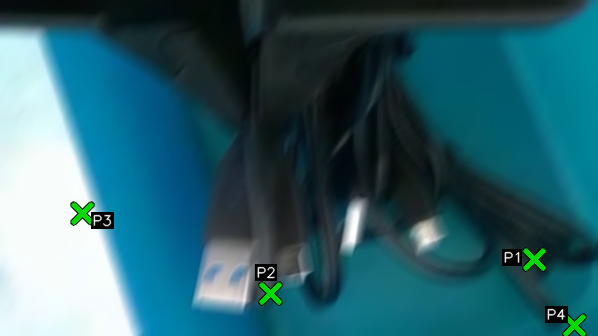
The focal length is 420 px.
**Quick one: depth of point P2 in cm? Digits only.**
8.9

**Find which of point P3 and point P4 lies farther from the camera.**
point P3

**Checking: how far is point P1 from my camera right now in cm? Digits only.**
12.2

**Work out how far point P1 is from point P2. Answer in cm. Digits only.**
8.3

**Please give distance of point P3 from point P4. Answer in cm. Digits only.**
18.2

